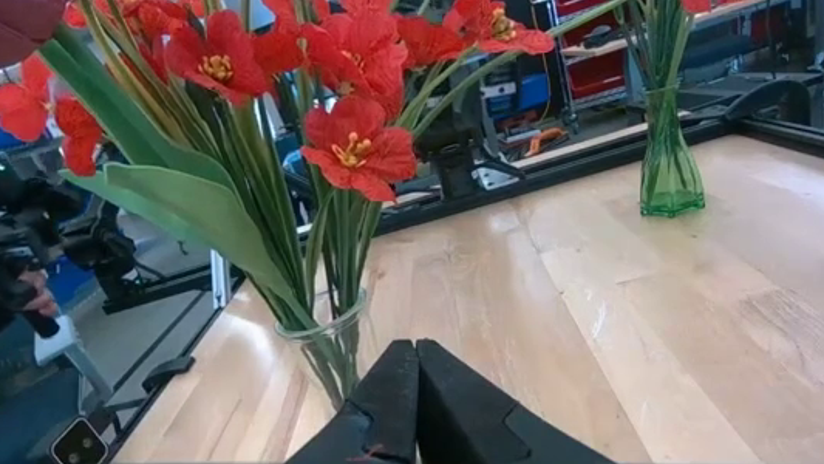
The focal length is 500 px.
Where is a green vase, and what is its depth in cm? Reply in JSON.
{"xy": [671, 191], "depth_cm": 50.5}
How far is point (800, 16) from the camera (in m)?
3.299
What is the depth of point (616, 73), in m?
3.461
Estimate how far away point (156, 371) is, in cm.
56.8
